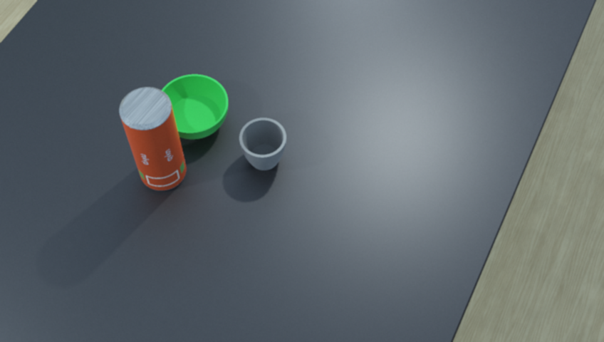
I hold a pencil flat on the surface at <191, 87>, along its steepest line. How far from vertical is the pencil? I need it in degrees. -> 25°
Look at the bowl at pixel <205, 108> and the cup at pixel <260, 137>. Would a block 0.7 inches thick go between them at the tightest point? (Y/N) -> Y
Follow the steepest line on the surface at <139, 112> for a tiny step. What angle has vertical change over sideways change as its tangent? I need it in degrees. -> 0°
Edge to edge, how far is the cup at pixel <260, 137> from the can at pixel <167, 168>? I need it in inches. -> 2.5 inches
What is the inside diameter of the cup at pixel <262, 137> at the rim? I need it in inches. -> 1.8 inches
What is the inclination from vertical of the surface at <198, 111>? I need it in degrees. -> 90°
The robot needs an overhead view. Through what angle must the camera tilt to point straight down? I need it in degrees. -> 30°
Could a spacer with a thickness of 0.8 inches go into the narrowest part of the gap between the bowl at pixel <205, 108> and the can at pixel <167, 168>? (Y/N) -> N
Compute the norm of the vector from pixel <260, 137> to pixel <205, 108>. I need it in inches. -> 3.2 inches
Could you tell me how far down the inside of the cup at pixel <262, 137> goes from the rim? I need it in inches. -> 1.6 inches
